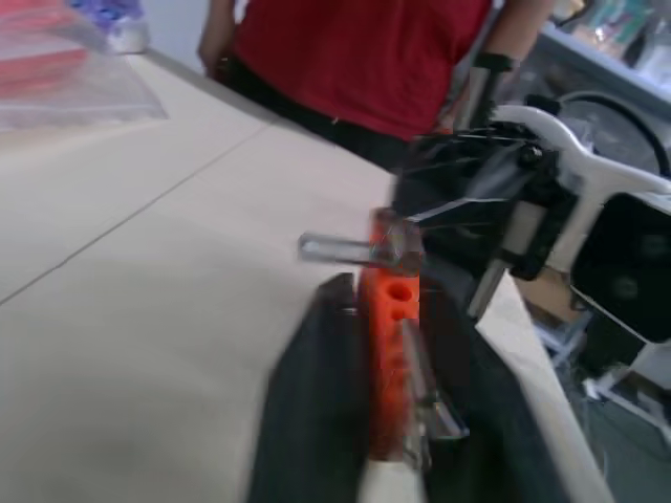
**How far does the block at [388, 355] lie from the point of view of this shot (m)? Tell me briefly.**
Somewhere near 0.067 m.

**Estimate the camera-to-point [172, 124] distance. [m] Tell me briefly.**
It's about 0.433 m away.

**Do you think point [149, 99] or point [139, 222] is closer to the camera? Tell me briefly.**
Point [139, 222] is closer to the camera.

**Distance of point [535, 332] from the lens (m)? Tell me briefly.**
Maybe 0.441 m.

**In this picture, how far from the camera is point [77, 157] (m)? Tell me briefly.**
About 0.311 m.

